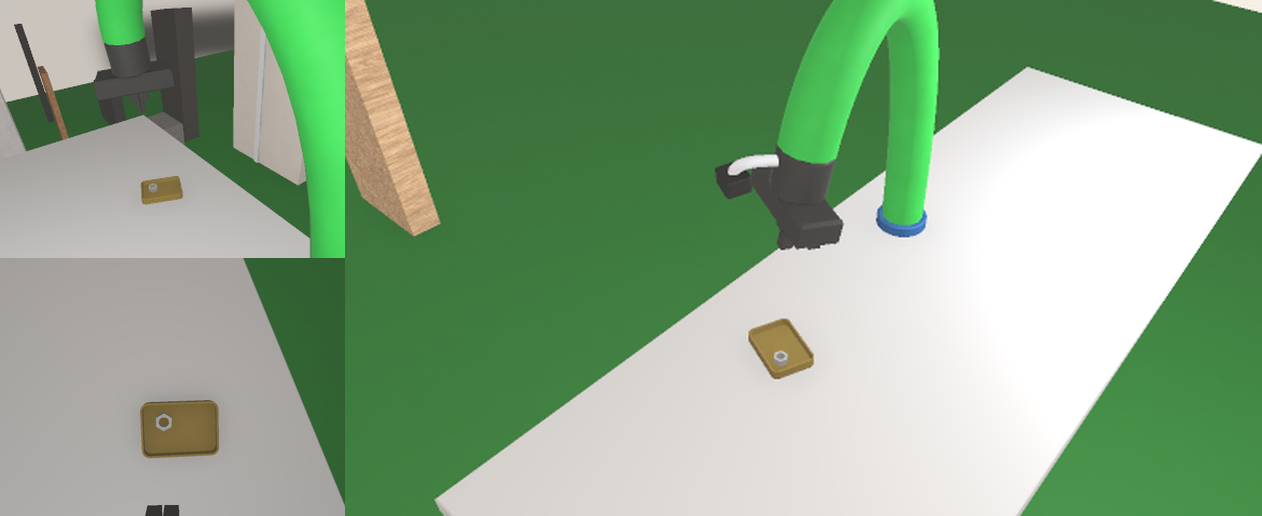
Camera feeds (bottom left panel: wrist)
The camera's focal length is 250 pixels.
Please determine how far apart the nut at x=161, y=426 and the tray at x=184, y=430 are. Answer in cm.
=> 3.1 cm
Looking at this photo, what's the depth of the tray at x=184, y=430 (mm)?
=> 318 mm
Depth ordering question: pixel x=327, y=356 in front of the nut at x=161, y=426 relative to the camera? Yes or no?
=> no
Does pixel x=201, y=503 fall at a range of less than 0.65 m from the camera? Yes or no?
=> yes
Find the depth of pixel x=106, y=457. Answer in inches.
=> 12.7 in
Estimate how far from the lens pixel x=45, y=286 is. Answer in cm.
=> 31.3 cm
